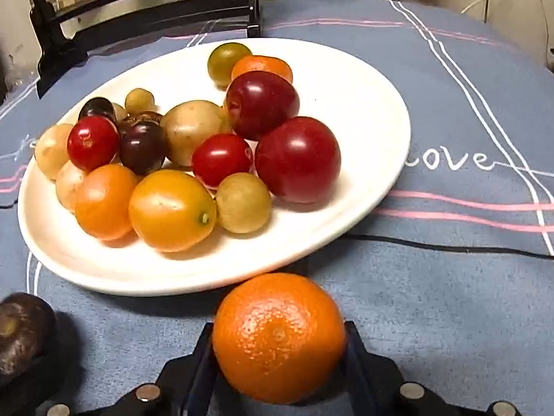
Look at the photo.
[request] What's the grasp width for the red fruit at (299, 157) in cm? Number only.
[reply] 3.9
[request] What depth would a depth sensor at the camera report for the white plate at (342, 91) in cm? Number only.
[reply] 21.1
